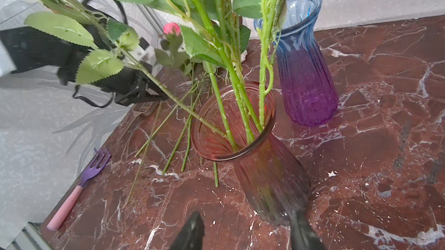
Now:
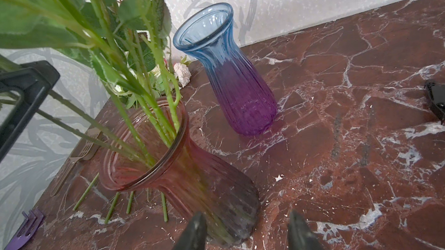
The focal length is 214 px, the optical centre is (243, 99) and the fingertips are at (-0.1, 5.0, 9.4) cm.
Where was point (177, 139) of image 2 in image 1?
[266, 130]
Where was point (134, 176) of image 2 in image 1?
[217, 149]
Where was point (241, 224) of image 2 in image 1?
[293, 209]
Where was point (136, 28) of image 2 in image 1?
[245, 15]
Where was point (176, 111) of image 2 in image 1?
[265, 99]
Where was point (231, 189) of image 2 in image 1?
[291, 176]
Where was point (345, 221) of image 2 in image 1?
[401, 233]
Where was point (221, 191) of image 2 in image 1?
[283, 175]
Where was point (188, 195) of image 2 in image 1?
[258, 174]
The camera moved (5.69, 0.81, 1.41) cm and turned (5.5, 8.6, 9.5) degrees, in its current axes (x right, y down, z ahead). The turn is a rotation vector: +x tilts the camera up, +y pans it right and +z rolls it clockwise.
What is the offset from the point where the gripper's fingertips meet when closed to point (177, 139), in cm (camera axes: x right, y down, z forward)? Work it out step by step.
Match in image 1: (266, 130)
Lens distortion: small
Without the rotation = (266, 130) rotated by (-5.5, -8.6, -9.5) degrees = (241, 149)
Parallax in x = 241 - 177 = 64 px
Pixels from centre = 241 - 243 = -2 px
Depth = (focal length * move right - pixels from centre * move ahead) / parallax = (214 * 5.69 - (-2) * 1.41) / 64 = (1217.66 - (-2.82)) / 64 = 1220.48 / 64 = 19.1 cm
Right of the camera: about -5.8 cm
Down from the camera: about 3.4 cm
Offset = (right, down, depth) - fingertips = (-5.8, 3.4, 19.1) - (-0.1, 5.0, 9.4) = (-5.7, -1.6, 9.7) cm
Between the fingers? no
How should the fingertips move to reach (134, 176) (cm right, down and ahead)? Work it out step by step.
Match in image 1: (217, 149)
Lens distortion: small
Without the rotation = (217, 149) rotated by (-5.5, -8.6, -9.5) degrees = (193, 180)
Parallax in x = 193 - 134 = 59 px
Pixels from centre = 193 - 243 = -50 px
Depth = (focal length * move right - pixels from centre * move ahead) / parallax = (214 * 5.69 - (-50) * 1.41) / 59 = (1217.66 - (-70.5)) / 59 = 1288.16 / 59 = 21.8 cm
Right of the camera: about -11.0 cm
Down from the camera: about 7.4 cm
Offset = (right, down, depth) - fingertips = (-11.0, 7.4, 21.8) - (-0.1, 5.0, 9.4) = (-10.9, 2.4, 12.4) cm
Between the fingers? no
